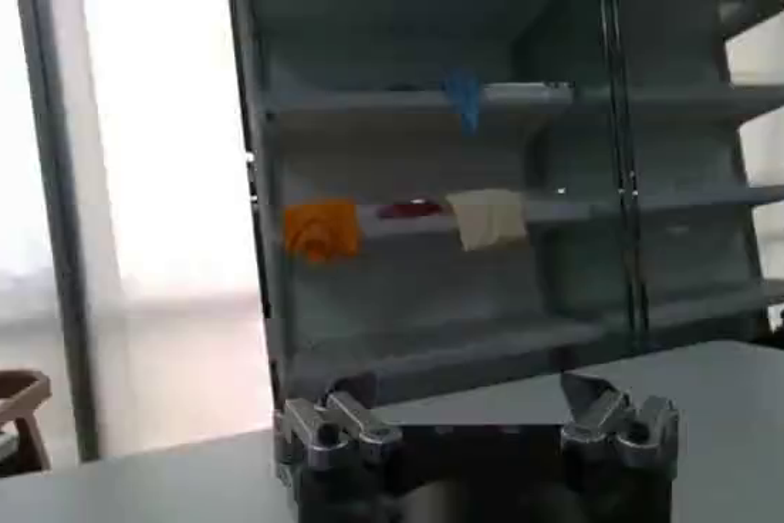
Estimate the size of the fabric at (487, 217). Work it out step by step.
Actual size ~ 19.2 cm
Opposite edges: (458, 223), (524, 210)
Size in the image = sqrt((524 - 458)**2 + (223 - 210)**2) = 67 px
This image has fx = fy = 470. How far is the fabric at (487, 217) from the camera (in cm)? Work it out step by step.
Depth = focal length * actual size / size in the image = 470 * 19.2 / 67 = 134.7 cm
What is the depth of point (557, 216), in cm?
134.6
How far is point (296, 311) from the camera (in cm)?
148.7
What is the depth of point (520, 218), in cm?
129.3
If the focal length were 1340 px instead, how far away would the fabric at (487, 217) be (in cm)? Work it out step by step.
Depth = focal length * actual size / size in the image = 1340 * 19.2 / 67 = 384.0 cm
